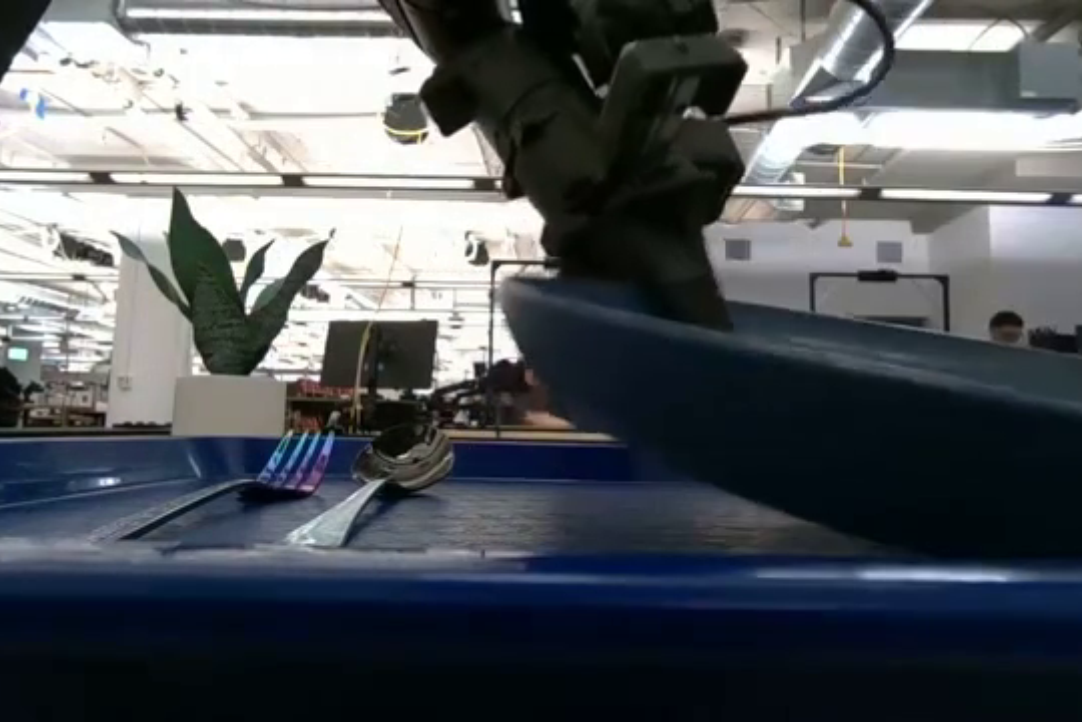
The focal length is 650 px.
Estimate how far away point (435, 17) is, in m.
0.335
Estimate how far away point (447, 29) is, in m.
0.345
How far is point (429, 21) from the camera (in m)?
0.340
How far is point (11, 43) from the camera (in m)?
0.392
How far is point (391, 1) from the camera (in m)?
0.356
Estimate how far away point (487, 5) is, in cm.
34.1
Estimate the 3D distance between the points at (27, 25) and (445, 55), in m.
0.260
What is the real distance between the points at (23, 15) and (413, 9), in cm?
25.2
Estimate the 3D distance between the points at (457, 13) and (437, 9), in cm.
1.0
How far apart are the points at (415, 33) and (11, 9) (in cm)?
24.1
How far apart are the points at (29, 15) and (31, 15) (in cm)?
0.1
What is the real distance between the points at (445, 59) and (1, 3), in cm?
25.9
